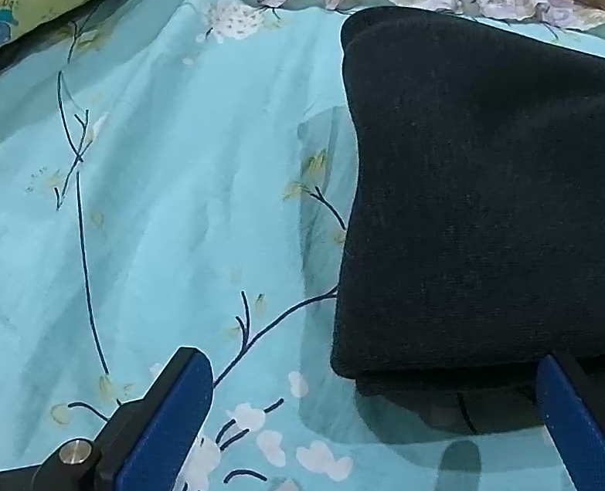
* **Euclidean point (x=181, y=313)–point (x=3, y=285) (millimetres):** 97
* **estimated depth of point (x=323, y=35) (millimetres):** 294
* **range to point (x=3, y=285) (millimetres):** 195
* **point (x=170, y=323)-point (x=477, y=256) closer to camera:** point (x=477, y=256)
* **depth at point (x=15, y=333) (millimetres):** 180
